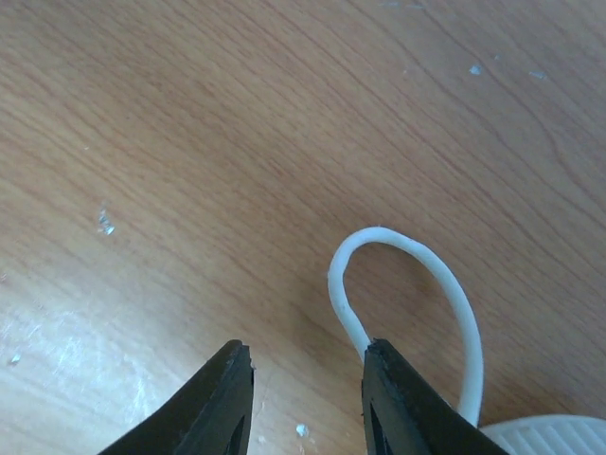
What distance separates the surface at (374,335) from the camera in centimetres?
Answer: Depth: 13.0 centimeters.
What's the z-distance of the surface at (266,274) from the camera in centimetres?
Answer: Roughly 12.5 centimeters from the viewpoint.
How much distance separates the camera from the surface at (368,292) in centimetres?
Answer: It's roughly 12.9 centimeters from the lens.
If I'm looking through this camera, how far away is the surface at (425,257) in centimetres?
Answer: I'd estimate 13.1 centimeters.
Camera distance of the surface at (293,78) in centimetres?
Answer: Around 12.4 centimeters.
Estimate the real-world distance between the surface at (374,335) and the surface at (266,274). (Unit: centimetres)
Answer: My estimate is 4.4 centimeters.
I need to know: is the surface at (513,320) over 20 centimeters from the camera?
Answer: No
